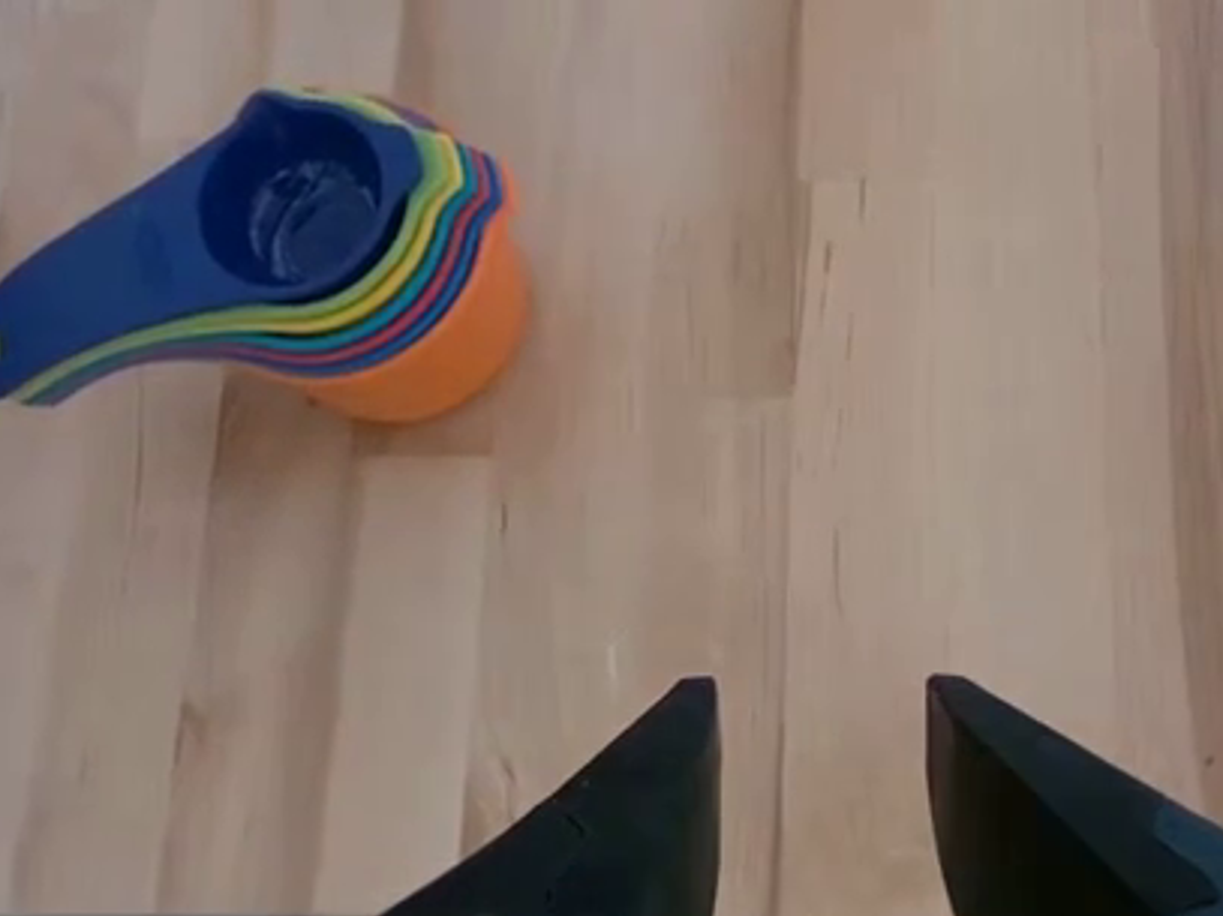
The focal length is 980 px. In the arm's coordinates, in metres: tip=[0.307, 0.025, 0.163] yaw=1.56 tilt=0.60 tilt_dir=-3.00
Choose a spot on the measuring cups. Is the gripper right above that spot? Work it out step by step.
Measuring cups: pixel (268, 256)
Going straight down, the gripper lands at: (837, 758)
Error right in the picture ≈ -0.143 m
Error up in the picture ≈ 0.125 m
Picture right, in the arm's axes = (cos(yaw), sin(yaw)) = (cos(1.56), sin(1.56)) = (0.011, 1.000)
Picture up, in the arm's axes = (-sin(yaw), cos(yaw)) = (-1.000, 0.011)
Move = error right × picture right + error up × picture up = -0.143 × (0.011, 1.000) + 0.125 × (-1.000, 0.011) = (-0.127, -0.142) m
New position = tip + move = (0.307, 0.025) + (-0.127, -0.142) = (0.180, -0.117) m
Length of the move = √((-0.127)² + (-0.142)²) = 0.191 m
Lined up (within 0.02 m)? 0.191 ≥ 0.02, so no
